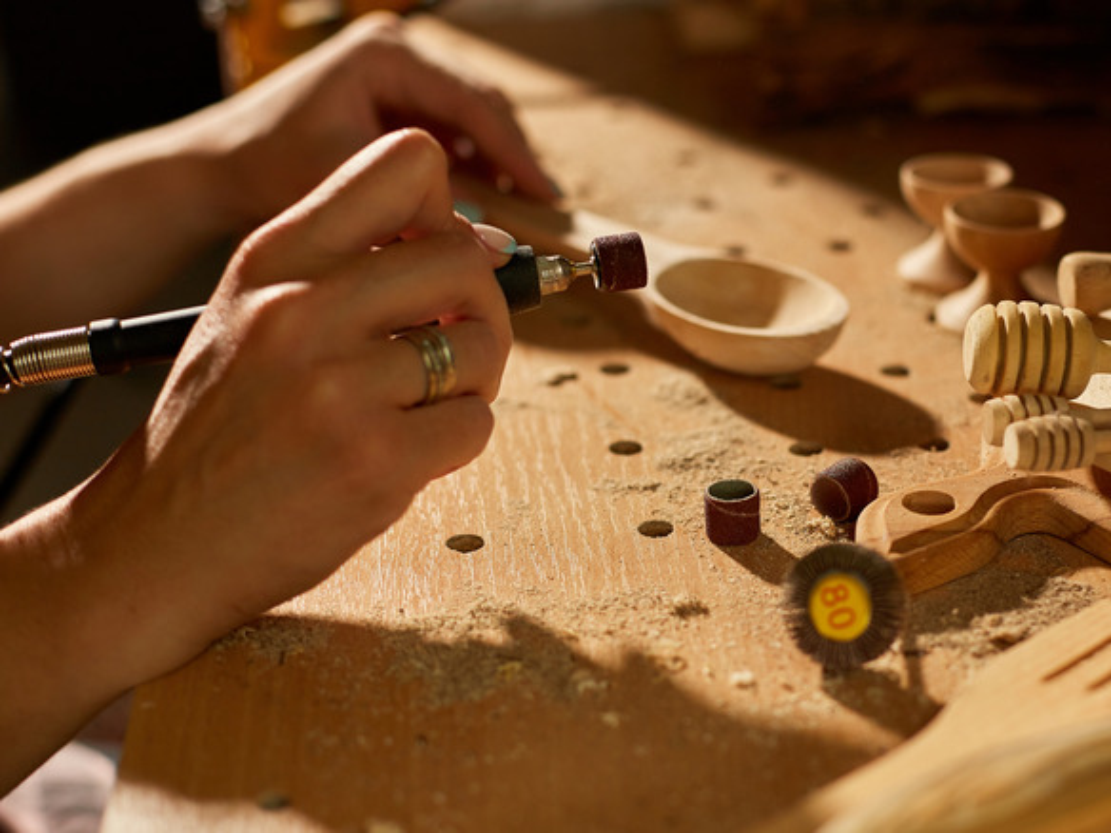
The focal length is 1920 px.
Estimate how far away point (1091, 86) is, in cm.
89.9
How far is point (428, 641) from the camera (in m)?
0.51
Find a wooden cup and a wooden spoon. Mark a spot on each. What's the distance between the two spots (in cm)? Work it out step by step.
Wooden cup: pixel (931, 204), depth ≈ 70.6 cm
Wooden spoon: pixel (697, 290), depth ≈ 66.8 cm
Difference in the image plane ≈ 9.1 cm
Depth difference = 70.6 - 66.8 = 3.8 cm
Distance = √(difference in the image plane² + depth difference²) = √(9.1² + 3.8²) = 9.9 cm
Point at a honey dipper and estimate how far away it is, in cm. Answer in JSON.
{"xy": [1081, 354], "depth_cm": 53.0}
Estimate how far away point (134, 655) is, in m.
0.50
